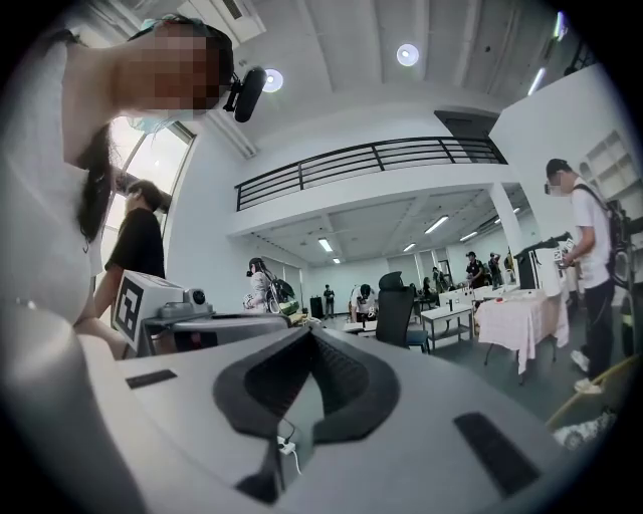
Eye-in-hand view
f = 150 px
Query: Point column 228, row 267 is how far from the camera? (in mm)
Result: Approximately 2576 millimetres.
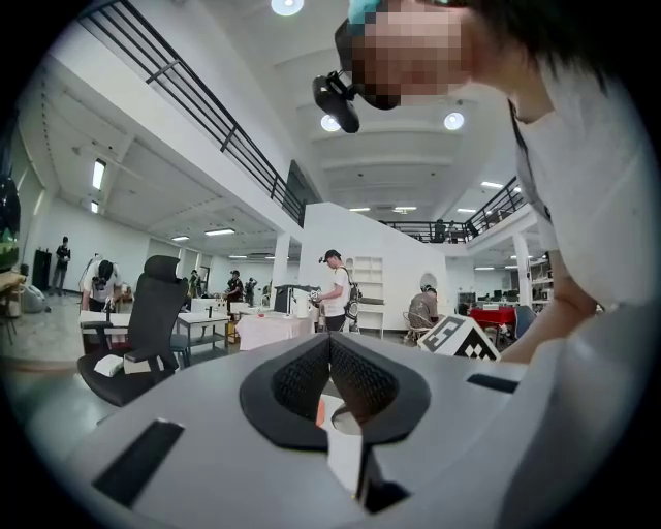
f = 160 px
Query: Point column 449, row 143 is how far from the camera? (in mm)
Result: Approximately 3401 millimetres.
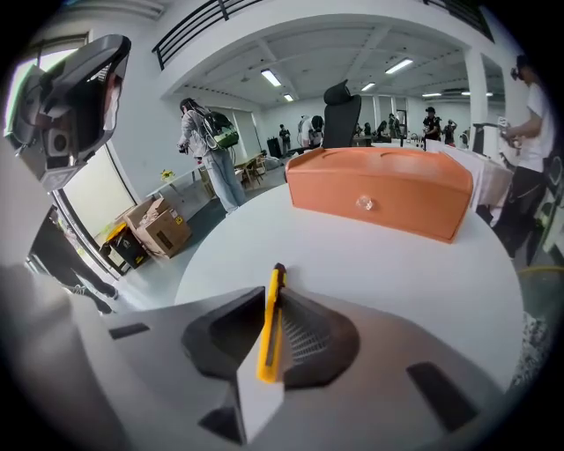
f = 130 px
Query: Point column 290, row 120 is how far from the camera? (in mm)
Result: Approximately 4238 millimetres.
